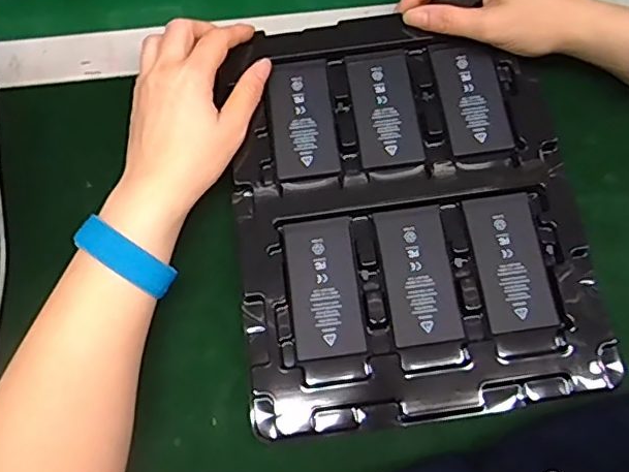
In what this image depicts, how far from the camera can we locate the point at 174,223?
0.358 m

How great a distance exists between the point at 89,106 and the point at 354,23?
0.660 feet

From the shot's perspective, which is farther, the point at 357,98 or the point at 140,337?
the point at 357,98

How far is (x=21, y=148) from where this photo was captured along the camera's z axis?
1.393 feet

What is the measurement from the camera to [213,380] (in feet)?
1.208

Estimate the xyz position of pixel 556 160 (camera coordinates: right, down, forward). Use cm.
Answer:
(16.5, -5.1, 39.6)

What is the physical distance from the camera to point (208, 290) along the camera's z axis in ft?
1.249

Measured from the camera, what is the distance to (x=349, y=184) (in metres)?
0.393

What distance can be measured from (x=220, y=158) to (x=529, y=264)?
207mm

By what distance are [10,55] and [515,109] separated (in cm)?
36.7

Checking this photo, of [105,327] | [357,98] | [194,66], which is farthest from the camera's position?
[357,98]

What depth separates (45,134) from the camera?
0.429 m

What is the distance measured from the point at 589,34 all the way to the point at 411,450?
11.51 inches

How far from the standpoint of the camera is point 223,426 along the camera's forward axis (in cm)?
36.0

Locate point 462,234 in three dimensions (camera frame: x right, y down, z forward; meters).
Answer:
(0.094, -0.001, 0.374)

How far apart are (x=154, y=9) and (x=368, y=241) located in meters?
0.278

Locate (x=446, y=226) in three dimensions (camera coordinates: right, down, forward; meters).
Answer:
(0.085, -0.006, 0.378)

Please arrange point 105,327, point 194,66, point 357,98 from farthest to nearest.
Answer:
point 357,98 > point 194,66 > point 105,327

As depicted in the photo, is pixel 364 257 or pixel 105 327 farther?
pixel 364 257

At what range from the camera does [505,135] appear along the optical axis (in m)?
0.394

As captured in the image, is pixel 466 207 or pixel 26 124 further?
pixel 26 124

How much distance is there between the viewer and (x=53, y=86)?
43.6 centimetres

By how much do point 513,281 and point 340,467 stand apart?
155mm
